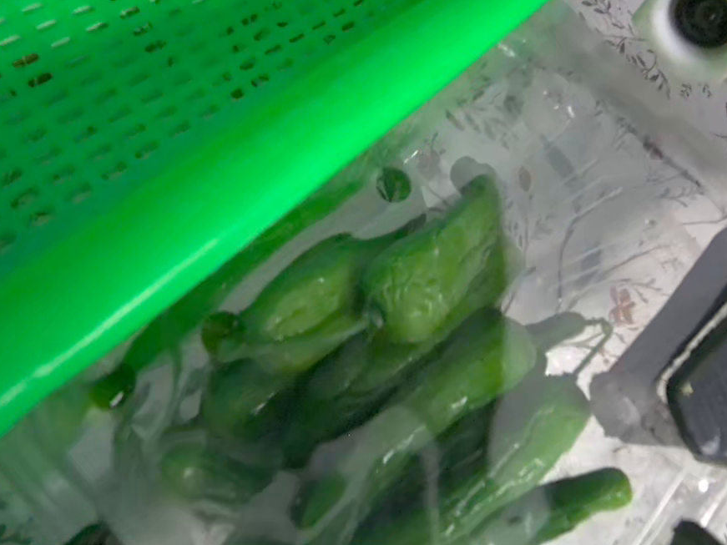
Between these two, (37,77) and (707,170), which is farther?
(707,170)

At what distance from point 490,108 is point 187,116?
0.429ft

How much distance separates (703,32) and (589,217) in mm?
111

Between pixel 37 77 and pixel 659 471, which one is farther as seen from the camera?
pixel 659 471

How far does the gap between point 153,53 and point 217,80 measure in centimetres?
2.2

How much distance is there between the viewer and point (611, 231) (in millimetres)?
255

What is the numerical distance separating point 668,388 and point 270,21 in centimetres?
17.4

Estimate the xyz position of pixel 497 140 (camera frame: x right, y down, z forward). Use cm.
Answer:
(5.9, -5.5, 24.1)

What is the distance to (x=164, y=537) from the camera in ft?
0.525

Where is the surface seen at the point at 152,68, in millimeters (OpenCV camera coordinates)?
(-70, -64, 186)

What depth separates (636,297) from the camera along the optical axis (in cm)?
25.2

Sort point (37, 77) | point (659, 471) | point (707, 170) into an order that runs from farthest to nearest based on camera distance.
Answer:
1. point (707, 170)
2. point (659, 471)
3. point (37, 77)

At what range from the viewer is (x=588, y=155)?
26.2 cm

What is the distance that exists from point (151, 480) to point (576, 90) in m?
0.241

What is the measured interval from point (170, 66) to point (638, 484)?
0.757 feet

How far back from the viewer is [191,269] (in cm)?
9.2

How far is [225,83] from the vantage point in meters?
0.195

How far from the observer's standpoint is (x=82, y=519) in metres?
0.154

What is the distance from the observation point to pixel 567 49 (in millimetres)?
275

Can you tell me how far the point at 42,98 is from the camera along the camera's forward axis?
0.171 metres

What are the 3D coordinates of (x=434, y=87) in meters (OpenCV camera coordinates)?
(0.017, -0.040, 0.125)

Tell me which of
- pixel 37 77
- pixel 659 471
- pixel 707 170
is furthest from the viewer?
pixel 707 170
